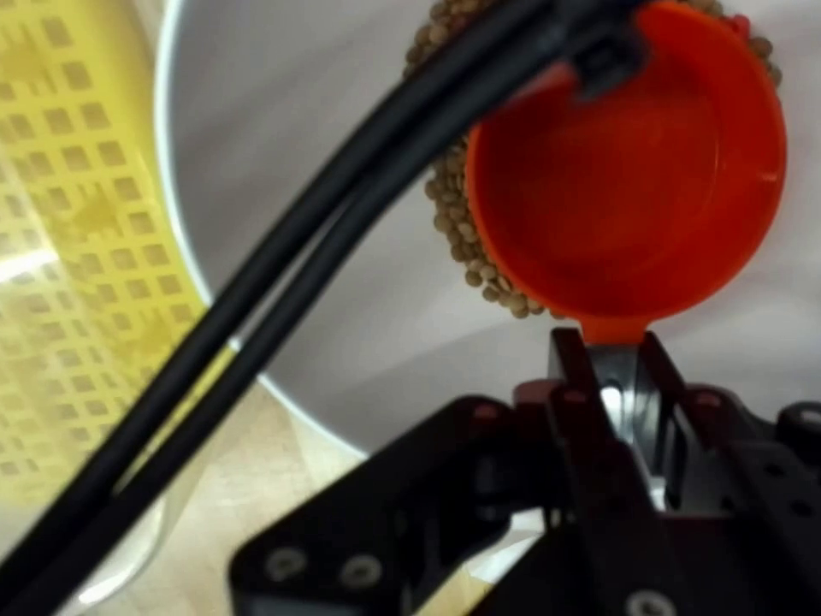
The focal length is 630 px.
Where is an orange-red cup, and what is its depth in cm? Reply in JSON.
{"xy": [627, 182], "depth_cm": 18.4}
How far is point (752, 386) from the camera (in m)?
0.177
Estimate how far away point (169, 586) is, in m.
0.301
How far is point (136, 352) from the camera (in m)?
0.215
